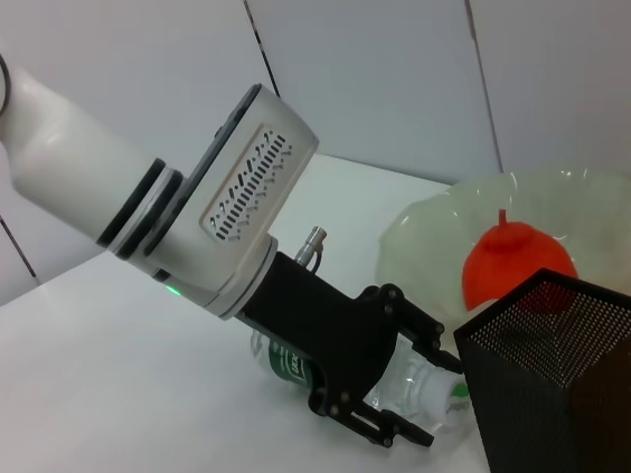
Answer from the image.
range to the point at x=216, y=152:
35.0 cm
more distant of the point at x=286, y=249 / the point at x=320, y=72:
The point at x=320, y=72
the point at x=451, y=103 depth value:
69.8 cm
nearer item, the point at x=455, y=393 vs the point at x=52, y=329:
The point at x=455, y=393
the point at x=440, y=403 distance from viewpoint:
42.4 cm
